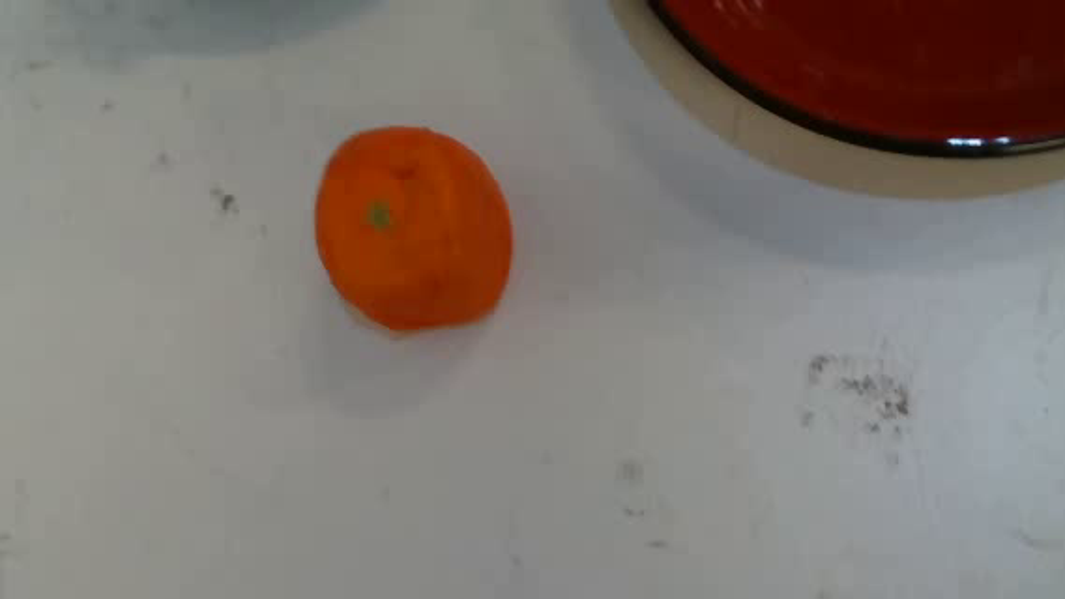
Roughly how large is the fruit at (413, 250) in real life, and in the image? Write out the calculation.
True size ≈ 6.4 cm
Edges: (413, 128), (413, 330)
Size in pixels = 330 - 128 = 202 px
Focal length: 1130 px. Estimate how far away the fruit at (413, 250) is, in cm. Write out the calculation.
Distance from the camera = focal length × true size / size in pixels = 1130 × 6.4 / 202 = 35.8 cm
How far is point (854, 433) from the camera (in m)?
0.37
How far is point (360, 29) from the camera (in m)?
0.41
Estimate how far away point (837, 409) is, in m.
0.37
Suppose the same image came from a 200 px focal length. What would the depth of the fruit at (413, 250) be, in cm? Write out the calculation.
Distance from the camera = focal length × true size / size in pixels = 200 × 6.4 / 202 = 6.3 cm
